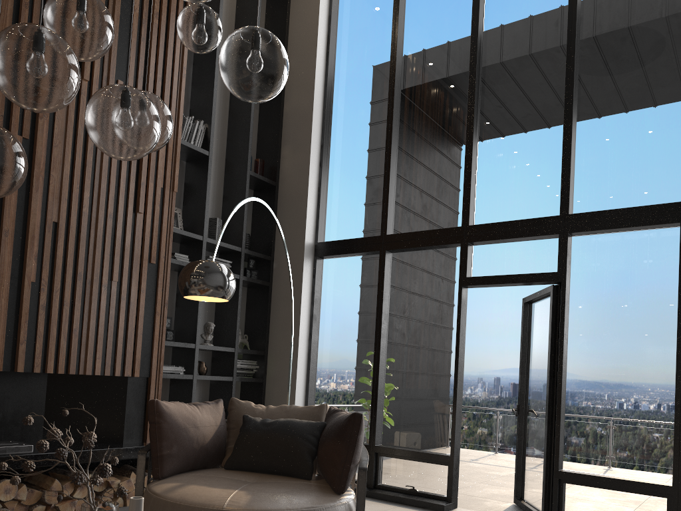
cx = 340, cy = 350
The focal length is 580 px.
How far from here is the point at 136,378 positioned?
189 inches

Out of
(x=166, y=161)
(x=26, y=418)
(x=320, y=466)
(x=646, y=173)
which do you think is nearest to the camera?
(x=26, y=418)

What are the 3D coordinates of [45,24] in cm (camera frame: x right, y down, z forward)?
(-104, -115, 206)

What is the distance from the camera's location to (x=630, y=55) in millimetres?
4609

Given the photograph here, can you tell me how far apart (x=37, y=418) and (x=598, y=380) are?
4.42m

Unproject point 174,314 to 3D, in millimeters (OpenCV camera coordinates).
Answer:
(-1616, -350, 5670)

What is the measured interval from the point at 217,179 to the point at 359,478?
3862 millimetres

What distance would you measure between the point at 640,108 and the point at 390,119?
2.25 metres

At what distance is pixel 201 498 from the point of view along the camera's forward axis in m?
3.20

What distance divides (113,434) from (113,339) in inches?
30.2

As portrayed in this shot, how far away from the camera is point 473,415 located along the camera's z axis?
9.98 m

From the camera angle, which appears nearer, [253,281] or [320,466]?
[320,466]

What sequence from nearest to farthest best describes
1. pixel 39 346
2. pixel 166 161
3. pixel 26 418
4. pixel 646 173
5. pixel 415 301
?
1. pixel 26 418
2. pixel 39 346
3. pixel 646 173
4. pixel 166 161
5. pixel 415 301

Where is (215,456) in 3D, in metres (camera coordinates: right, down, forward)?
(-0.88, 0.75, 4.11)

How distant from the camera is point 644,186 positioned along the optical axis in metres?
4.48

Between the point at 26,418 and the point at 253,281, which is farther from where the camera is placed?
the point at 253,281

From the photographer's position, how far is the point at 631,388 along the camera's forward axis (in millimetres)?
4430

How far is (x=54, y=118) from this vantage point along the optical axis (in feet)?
13.7

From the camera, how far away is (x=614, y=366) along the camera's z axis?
4507mm

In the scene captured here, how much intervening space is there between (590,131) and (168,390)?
4378 mm

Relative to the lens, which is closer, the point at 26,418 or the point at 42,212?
the point at 26,418

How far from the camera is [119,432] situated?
4.71m

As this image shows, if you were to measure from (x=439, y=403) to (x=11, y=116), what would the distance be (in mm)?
4005
